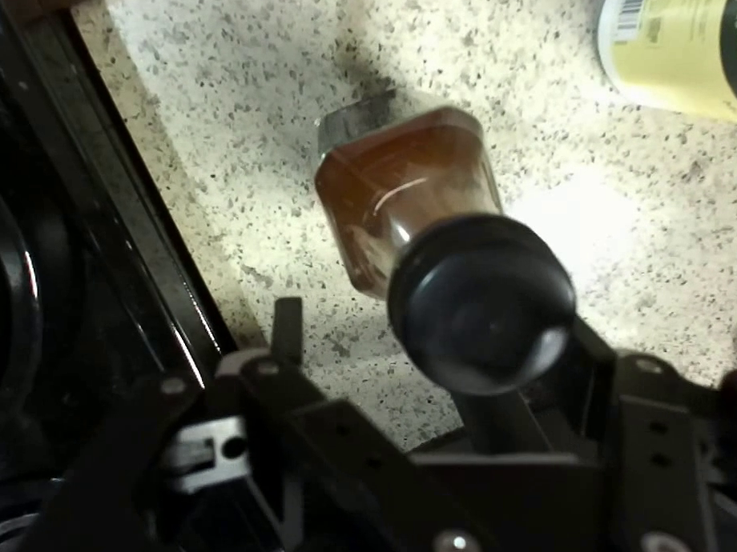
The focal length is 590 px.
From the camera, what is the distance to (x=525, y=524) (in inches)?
3.40

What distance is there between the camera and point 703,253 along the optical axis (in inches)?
14.72

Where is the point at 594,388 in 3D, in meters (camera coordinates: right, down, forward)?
(0.051, 0.025, 0.138)

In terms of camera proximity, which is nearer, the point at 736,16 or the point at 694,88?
the point at 736,16

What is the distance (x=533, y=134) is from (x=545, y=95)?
21mm

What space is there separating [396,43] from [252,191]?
0.11 metres

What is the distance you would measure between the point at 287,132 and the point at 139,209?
0.09 metres

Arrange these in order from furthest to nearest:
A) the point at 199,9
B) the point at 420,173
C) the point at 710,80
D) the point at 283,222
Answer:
the point at 283,222
the point at 199,9
the point at 710,80
the point at 420,173

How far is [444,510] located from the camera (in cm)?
7.7

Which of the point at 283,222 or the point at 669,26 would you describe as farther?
the point at 283,222

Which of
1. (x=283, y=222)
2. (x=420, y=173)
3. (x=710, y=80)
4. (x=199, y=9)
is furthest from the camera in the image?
(x=283, y=222)

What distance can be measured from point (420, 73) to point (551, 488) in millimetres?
264

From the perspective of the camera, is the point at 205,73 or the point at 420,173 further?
the point at 205,73

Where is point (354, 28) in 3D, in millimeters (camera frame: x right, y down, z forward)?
(-8, -129, 305)

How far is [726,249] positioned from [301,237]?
0.26 metres

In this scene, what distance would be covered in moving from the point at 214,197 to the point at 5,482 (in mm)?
203

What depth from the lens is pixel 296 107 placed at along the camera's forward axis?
31.6 centimetres

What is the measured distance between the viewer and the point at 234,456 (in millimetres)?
115

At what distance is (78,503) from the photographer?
8.2 cm

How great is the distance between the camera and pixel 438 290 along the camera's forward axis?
0.433ft

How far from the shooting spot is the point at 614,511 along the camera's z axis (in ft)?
0.27

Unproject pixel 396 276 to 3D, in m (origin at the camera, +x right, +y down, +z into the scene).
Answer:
(0.006, 0.000, 0.140)

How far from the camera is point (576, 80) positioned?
0.33 meters
